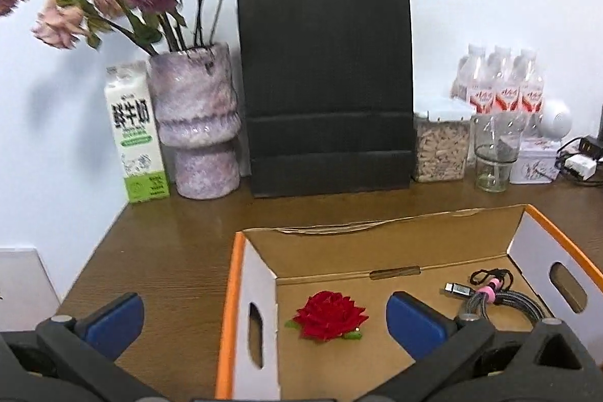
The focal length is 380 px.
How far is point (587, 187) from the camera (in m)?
0.53
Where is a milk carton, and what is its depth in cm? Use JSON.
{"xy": [128, 93], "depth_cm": 57.1}
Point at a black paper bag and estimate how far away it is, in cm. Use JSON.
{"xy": [324, 51], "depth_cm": 52.4}
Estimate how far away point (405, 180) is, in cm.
59.6
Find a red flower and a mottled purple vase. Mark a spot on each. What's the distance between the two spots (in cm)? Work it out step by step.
Red flower: pixel (329, 314), depth ≈ 32.9 cm
Mottled purple vase: pixel (190, 86), depth ≈ 53.7 cm
Gap across the image ≈ 31.8 cm
Depth gap = 53.7 - 32.9 = 20.8 cm
Distance = √(gap across the image² + depth gap²) = √(31.8² + 20.8²) = 38.0 cm
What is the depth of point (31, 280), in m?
0.89
